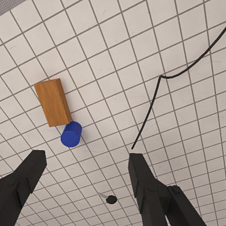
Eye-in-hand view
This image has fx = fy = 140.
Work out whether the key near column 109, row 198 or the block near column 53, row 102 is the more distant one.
The key
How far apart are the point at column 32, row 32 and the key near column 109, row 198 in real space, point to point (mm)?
352 millimeters
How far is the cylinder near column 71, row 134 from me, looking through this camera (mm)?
210 millimeters
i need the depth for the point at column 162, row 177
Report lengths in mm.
310 millimeters
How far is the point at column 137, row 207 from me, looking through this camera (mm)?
343 millimeters
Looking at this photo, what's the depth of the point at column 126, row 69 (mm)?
217 millimeters
